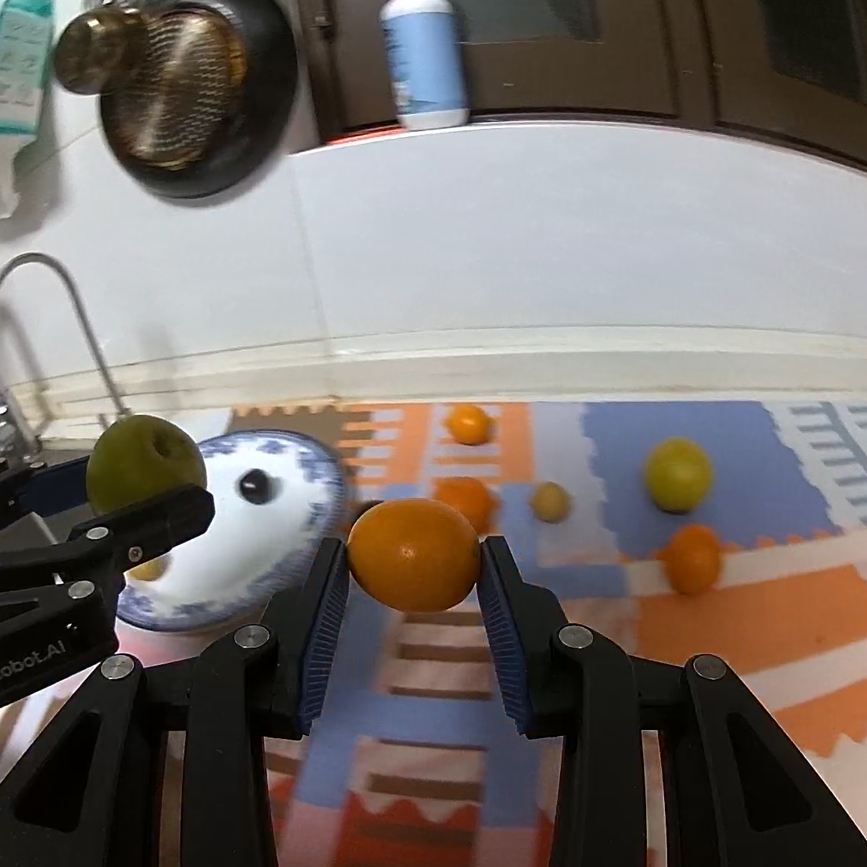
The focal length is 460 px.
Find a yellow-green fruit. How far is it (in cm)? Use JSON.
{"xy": [677, 473], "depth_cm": 25.5}
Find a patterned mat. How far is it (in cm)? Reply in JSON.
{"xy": [742, 630], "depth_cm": 19.0}
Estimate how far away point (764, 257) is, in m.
0.320
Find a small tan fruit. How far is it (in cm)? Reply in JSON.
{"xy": [548, 502], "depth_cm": 28.2}
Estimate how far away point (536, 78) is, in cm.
33.0
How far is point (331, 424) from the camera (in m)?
0.421
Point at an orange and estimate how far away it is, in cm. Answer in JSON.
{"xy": [413, 563], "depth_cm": 10.8}
